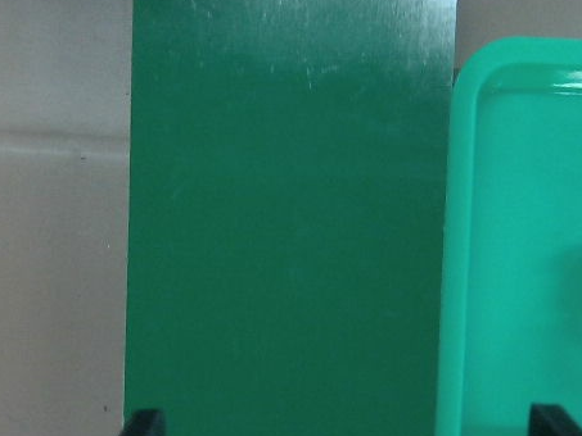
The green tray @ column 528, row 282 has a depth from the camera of 0.35 m.
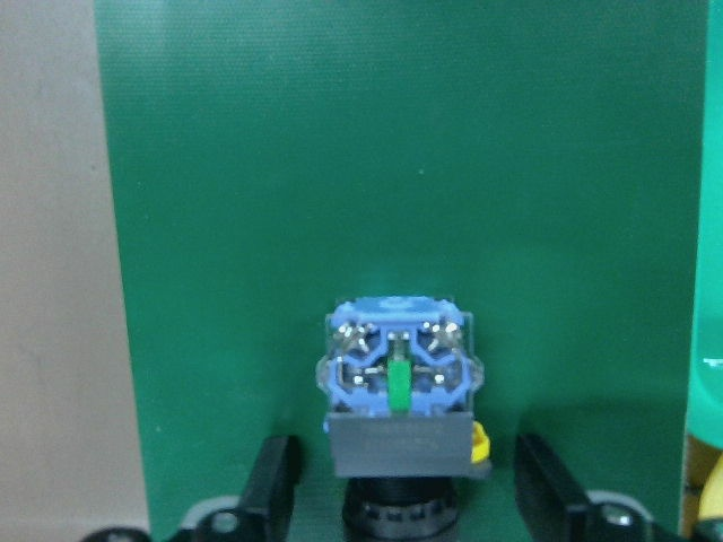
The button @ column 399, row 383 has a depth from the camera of 0.12 m.
